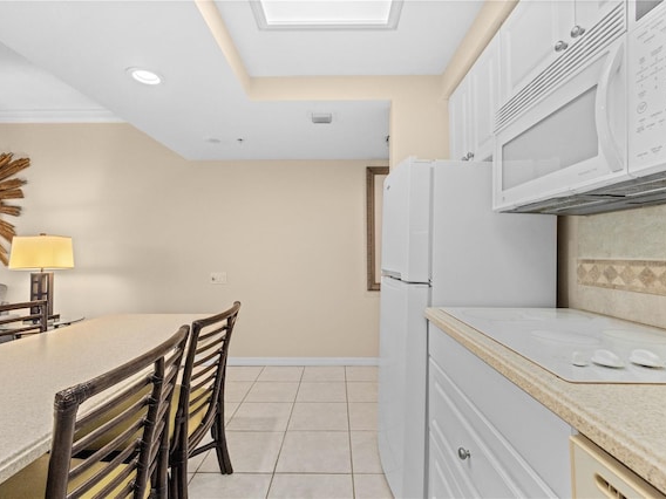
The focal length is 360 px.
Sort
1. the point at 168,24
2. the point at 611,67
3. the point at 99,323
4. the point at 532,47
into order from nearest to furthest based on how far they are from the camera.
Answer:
the point at 611,67, the point at 532,47, the point at 168,24, the point at 99,323

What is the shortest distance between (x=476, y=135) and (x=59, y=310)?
426cm

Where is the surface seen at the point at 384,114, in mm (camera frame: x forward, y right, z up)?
(2548, 360, 955)

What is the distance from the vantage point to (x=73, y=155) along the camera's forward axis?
3.77 metres

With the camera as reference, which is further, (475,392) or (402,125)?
(402,125)

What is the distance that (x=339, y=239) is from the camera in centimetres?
380

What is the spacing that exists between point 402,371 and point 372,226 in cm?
232

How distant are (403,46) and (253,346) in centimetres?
305

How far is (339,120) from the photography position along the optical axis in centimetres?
266

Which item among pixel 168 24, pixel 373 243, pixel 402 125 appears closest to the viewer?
pixel 168 24

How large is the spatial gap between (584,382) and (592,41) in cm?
83

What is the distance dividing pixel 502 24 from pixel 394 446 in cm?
195

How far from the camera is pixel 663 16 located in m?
0.72

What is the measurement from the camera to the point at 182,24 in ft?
5.21

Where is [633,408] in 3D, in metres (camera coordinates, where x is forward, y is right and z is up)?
(0.58, 0.48, -0.25)

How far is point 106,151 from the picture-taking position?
378 cm

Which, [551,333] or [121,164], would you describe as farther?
[121,164]

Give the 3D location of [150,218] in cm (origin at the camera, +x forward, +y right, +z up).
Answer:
(380, -192, 33)

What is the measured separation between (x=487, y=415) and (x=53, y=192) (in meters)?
4.50

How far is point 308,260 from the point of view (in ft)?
12.5

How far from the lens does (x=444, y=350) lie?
1.29m

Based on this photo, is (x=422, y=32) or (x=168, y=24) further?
(x=422, y=32)

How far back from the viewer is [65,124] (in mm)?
3773
